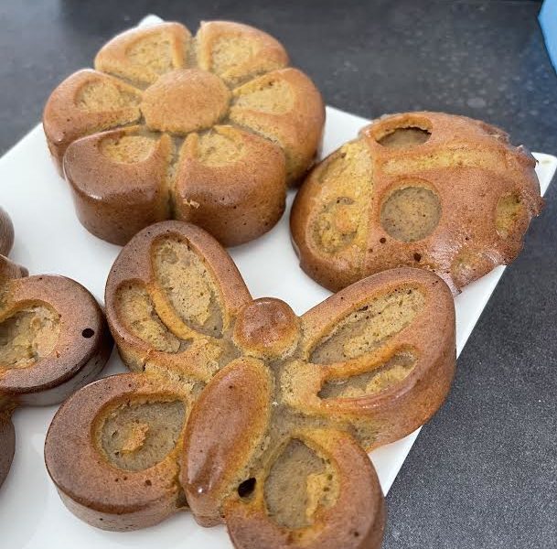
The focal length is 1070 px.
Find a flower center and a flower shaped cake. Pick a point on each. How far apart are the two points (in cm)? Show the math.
Flower center: pixel (185, 102), depth ≈ 28.6 cm
Flower shaped cake: pixel (186, 131), depth ≈ 28.4 cm
Gap across the image ≈ 0.8 cm
Depth gap = 28.6 - 28.4 = 0.2 cm
Total distance = sqrt(gap across the image^2 + depth gap^2) = sqrt(0.8^2 + 0.2^2) = 0.8 cm
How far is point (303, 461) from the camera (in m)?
0.24
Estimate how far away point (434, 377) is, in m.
0.24
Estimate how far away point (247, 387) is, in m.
0.24
